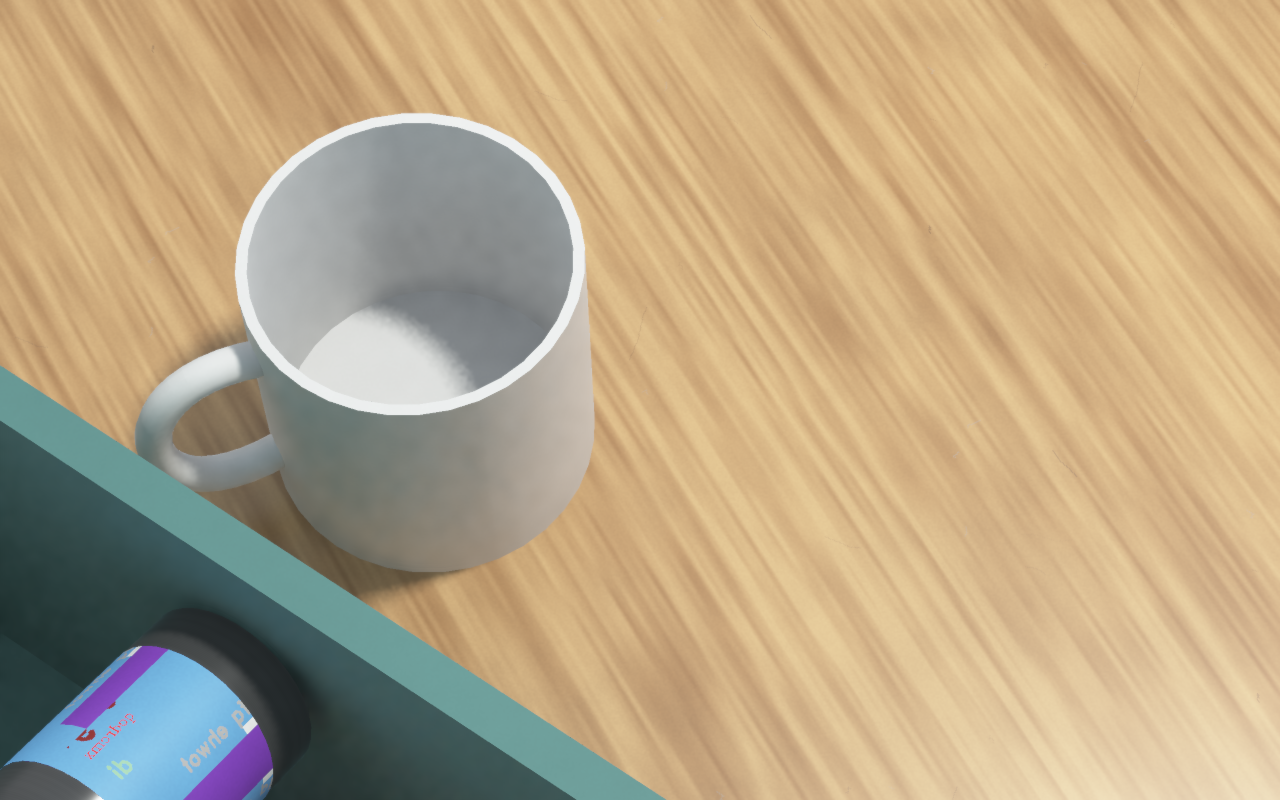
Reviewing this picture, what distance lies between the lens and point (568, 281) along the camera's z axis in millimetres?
929

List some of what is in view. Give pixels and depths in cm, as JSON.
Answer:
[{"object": "mug", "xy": [405, 316], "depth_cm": 98.5}]

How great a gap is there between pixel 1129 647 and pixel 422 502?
7.78 inches

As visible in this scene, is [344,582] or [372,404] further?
[344,582]

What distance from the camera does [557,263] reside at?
3.062 ft

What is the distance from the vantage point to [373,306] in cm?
98.7

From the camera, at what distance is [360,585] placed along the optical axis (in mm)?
950

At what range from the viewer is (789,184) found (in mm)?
1009

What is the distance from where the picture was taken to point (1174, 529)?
3.129ft

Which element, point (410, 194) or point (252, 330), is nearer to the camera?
point (252, 330)

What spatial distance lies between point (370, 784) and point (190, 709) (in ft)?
0.242

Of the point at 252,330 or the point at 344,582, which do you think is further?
the point at 344,582

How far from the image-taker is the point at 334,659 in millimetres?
767

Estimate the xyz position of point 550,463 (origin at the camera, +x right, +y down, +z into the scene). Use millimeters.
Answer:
(-24, 17, 928)

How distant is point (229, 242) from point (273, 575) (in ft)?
0.842

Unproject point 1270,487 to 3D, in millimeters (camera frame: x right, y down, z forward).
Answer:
(177, 24, 960)

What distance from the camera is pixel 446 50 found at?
103.3 cm

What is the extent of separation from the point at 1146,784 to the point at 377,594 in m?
0.216
